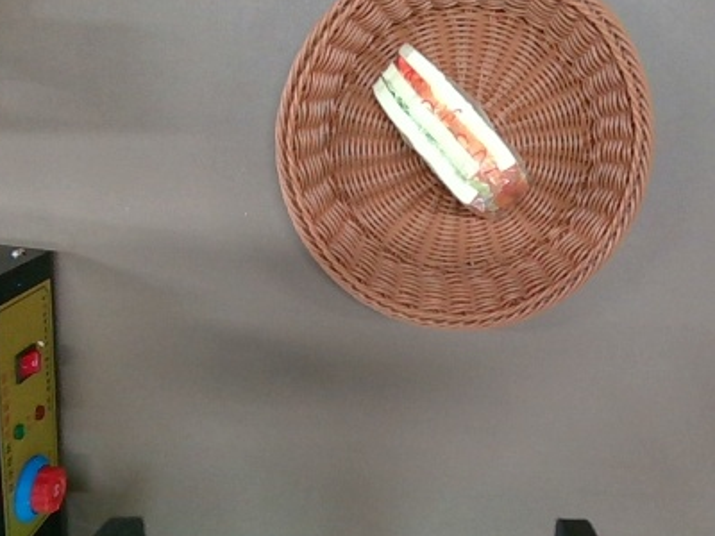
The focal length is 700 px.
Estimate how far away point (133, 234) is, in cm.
61.5
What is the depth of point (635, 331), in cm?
64.6
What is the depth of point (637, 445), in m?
0.682
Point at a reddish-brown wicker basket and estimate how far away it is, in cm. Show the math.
Pixel: (528, 40)
Edges: (277, 136), (651, 136)
Size in the image = 651 - 277 = 374 px
True size ~ 28.9 cm
Distance = focal length * true size / size in the image = 700 * 28.9 / 374 = 54.1 cm
